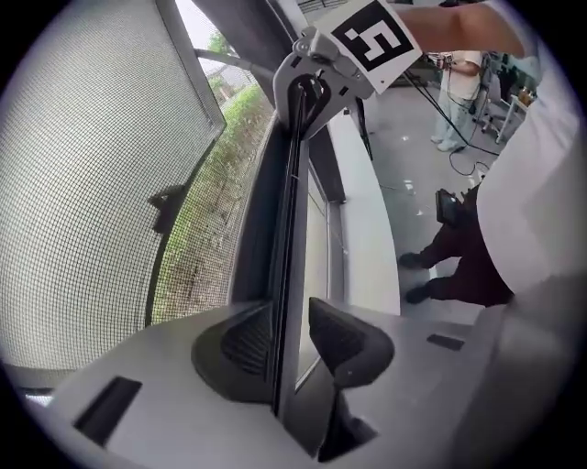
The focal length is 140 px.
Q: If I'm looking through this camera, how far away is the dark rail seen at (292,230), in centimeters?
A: 13.9
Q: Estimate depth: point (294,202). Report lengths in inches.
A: 5.8
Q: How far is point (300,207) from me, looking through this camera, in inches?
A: 5.9
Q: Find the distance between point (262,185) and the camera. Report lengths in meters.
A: 0.124
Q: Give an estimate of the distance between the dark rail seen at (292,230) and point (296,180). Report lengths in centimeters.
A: 6.1
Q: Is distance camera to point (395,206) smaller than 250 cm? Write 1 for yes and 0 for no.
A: 1
